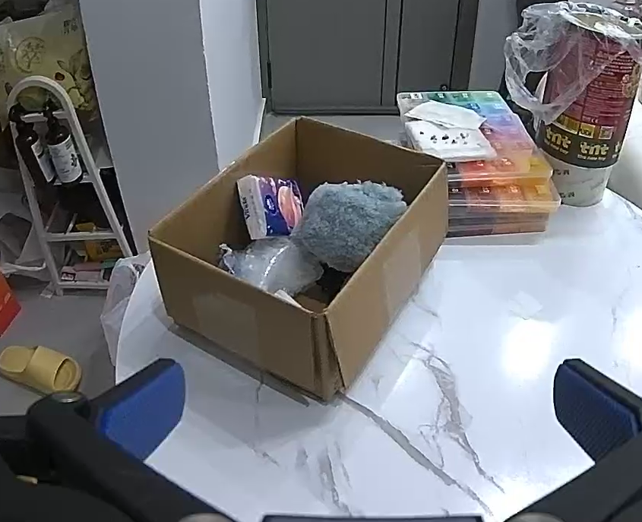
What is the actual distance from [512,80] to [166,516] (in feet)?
1.855

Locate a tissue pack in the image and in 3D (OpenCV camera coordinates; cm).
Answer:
[268, 205], at (-4.3, -4.5, 46.2)

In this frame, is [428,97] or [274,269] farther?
[428,97]

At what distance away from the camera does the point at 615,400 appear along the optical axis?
0.105 m

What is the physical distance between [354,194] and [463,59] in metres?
1.765

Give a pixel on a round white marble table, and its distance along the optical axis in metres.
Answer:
[515,330], 0.449 metres

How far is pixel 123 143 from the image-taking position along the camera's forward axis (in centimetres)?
116.6

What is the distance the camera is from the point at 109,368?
4.150 feet

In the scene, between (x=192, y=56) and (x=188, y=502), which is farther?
(x=192, y=56)

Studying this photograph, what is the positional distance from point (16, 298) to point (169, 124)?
2.361ft

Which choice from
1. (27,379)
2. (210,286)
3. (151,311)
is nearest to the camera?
(210,286)

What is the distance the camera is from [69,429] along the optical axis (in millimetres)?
85

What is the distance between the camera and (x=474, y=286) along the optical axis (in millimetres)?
491

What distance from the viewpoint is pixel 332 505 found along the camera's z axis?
0.345m

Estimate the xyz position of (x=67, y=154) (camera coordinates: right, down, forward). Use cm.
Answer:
(-54.9, -22.0, 111.7)

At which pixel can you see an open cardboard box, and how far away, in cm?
(257, 315), 36.8 cm

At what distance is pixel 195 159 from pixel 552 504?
1.204 metres

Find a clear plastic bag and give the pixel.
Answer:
[268,266]

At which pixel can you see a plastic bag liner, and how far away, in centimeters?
(535, 54), 50.0 centimeters

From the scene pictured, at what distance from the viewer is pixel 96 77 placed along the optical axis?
1.056 m

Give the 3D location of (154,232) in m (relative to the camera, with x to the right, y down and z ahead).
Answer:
(-0.121, -0.019, 0.400)

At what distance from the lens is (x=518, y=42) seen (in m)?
0.514
